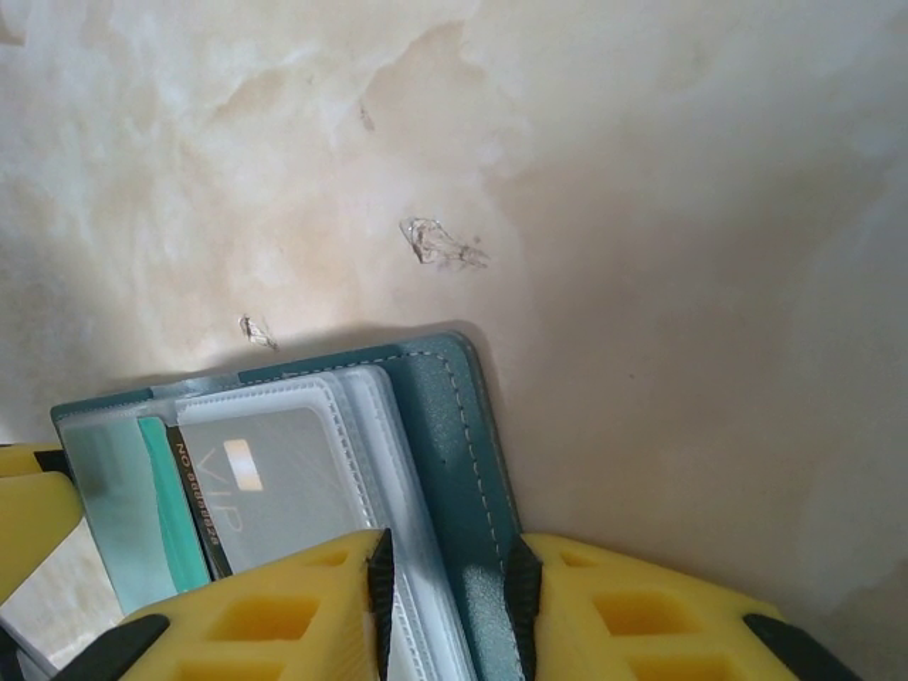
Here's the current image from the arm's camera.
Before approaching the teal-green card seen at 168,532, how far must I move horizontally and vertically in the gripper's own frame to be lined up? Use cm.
left 7.2 cm, down 3.0 cm
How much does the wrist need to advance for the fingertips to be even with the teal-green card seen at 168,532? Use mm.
36 mm
